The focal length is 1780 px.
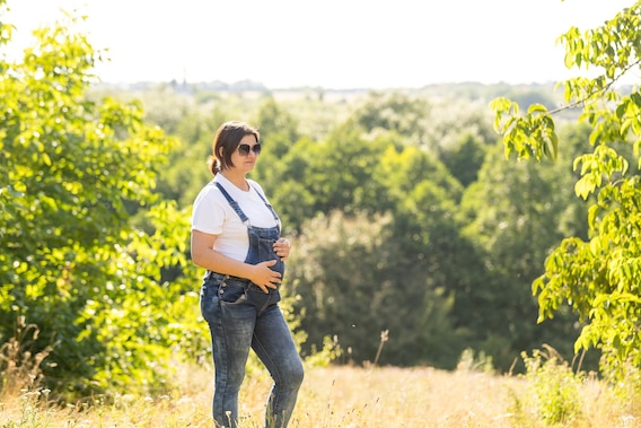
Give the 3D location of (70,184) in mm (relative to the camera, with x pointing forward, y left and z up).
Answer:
(18165, 2553, 300)

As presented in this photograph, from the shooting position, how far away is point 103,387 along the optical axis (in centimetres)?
1733

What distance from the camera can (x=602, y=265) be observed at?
12.0m

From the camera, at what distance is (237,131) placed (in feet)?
29.4

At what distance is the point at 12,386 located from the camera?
13.2 m

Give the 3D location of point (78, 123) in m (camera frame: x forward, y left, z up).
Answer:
(19.34, 2.63, 0.98)

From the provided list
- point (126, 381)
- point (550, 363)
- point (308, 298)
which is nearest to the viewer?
point (550, 363)

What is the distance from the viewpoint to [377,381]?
90.1 ft

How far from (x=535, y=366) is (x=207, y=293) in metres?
5.88

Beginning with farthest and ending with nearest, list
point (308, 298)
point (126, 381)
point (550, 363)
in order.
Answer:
point (308, 298), point (126, 381), point (550, 363)

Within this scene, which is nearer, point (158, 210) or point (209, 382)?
point (209, 382)

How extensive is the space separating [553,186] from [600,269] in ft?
218

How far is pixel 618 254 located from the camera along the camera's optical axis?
1053 cm

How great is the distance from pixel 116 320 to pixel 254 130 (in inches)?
385

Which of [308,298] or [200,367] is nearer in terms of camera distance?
[200,367]

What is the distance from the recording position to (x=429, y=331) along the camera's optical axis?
238 feet

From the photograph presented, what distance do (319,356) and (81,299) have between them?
5020mm

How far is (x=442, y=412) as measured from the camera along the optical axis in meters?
14.2

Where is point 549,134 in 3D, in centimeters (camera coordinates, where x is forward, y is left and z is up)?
(1085, -139, 48)

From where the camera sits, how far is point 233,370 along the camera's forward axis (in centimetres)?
870

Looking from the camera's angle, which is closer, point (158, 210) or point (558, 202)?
point (158, 210)

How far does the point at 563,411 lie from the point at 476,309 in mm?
67173

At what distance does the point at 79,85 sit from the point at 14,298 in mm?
3407
